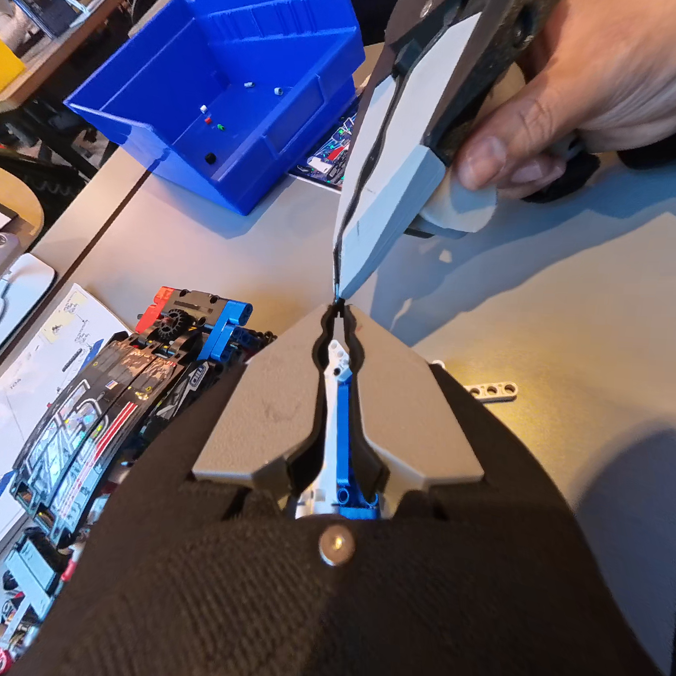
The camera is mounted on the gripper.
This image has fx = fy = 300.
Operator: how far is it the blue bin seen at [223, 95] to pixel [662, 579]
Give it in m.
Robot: 0.640 meters
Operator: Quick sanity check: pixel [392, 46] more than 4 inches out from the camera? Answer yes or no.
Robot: yes
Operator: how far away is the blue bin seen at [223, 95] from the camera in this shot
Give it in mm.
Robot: 451 millimeters
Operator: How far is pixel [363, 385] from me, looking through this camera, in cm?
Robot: 8.7 centimeters
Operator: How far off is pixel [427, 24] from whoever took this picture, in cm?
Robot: 11.5 centimeters
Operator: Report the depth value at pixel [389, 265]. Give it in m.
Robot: 0.214 meters
